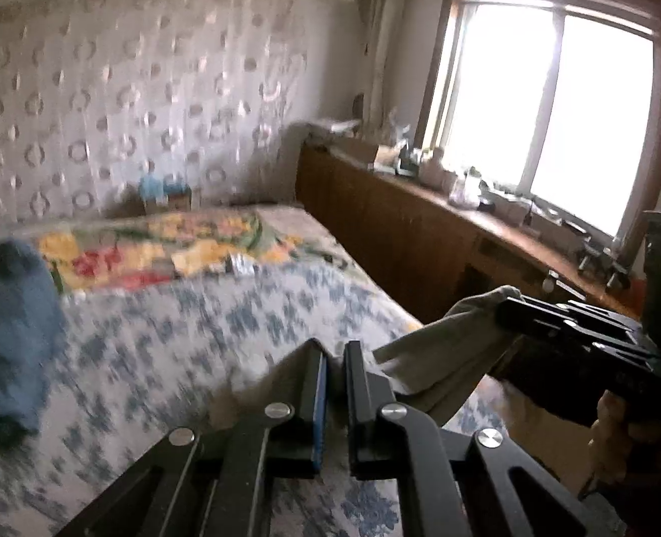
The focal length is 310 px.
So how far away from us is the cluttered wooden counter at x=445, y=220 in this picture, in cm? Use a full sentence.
The cluttered wooden counter at x=445, y=220 sits 143.9 cm from the camera.
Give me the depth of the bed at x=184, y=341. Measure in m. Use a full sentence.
The bed at x=184, y=341 lies at roughly 0.381 m from the camera.
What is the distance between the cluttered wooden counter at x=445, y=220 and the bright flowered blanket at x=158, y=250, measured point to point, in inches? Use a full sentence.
A string stretched from the cluttered wooden counter at x=445, y=220 to the bright flowered blanket at x=158, y=250 would measure 50.2 in.
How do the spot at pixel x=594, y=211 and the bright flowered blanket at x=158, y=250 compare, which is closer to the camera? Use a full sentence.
From the camera's viewpoint, the closer of the spot at pixel x=594, y=211 and the bright flowered blanket at x=158, y=250 is the bright flowered blanket at x=158, y=250.
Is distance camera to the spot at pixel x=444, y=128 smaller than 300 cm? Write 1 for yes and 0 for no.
1
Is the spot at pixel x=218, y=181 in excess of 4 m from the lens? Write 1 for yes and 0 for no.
0
